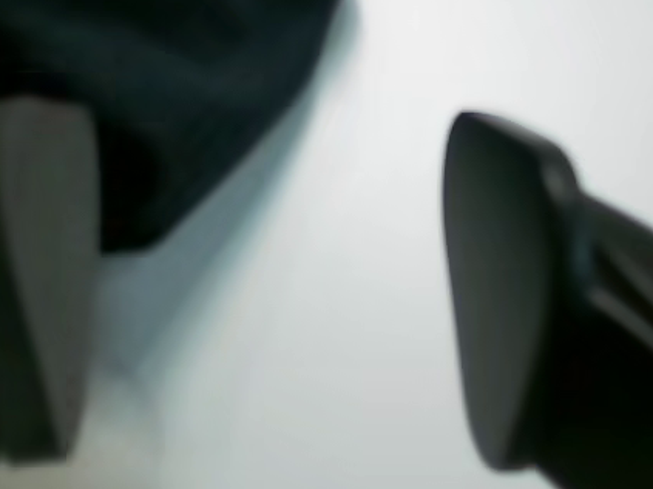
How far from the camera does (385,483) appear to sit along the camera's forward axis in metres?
0.168

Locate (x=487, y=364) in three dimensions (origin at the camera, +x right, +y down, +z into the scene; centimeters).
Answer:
(1.7, 1.3, 9.4)

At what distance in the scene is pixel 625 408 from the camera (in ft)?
0.253

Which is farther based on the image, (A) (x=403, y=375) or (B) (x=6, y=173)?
(A) (x=403, y=375)

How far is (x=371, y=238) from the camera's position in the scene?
187mm

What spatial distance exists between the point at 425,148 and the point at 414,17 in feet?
0.122

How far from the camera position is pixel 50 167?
93 mm

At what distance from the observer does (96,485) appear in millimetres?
166

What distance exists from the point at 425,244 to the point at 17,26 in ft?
0.315

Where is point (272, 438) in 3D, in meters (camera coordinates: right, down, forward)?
(-0.011, 0.039, 0.171)

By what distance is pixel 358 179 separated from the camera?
19.3cm

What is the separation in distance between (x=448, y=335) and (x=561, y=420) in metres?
0.092

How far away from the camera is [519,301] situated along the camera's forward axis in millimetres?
86

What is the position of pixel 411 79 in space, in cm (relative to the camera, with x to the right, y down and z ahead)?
(2.0, -3.9, 20.3)

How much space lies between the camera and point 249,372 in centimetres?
17.6

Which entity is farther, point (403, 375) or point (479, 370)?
point (403, 375)

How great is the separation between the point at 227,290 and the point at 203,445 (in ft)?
0.109

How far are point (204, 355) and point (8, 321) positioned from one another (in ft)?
0.322

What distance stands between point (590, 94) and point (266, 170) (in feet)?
0.256

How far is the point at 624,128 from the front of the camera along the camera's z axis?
19.9cm
